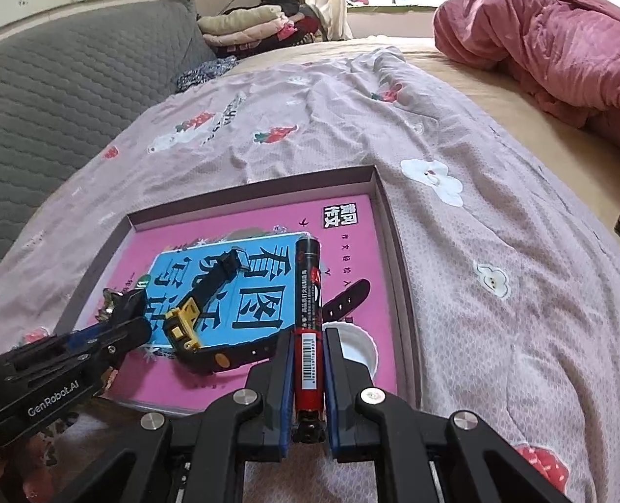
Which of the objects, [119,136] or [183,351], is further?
[119,136]

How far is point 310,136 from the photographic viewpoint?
43.0 cm

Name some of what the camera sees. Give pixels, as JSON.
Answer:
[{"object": "grey padded headboard", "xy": [43, 113]}, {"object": "pink quilt", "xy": [607, 64]}]

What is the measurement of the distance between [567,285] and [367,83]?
0.583m

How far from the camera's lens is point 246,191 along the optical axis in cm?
30.4

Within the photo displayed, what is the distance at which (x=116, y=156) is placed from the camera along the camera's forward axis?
58.7 centimetres

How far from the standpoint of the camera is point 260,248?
26.6 cm

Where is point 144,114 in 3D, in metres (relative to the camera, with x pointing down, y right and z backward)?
(-0.433, -0.517, -0.769)

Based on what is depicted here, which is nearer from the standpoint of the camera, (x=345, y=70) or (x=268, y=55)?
(x=345, y=70)

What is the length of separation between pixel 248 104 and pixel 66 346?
0.598 metres

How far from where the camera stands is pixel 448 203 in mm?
265

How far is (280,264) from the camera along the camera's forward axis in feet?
0.809

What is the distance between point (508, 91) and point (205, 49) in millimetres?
1633

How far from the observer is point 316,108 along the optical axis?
493 mm

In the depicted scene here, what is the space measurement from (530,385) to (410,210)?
7.18 inches

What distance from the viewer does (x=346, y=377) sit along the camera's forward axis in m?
0.087

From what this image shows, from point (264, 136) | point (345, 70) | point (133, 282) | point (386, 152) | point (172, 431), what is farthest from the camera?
point (345, 70)

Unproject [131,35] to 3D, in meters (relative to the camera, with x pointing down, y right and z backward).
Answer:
(-0.923, -0.750, -0.851)
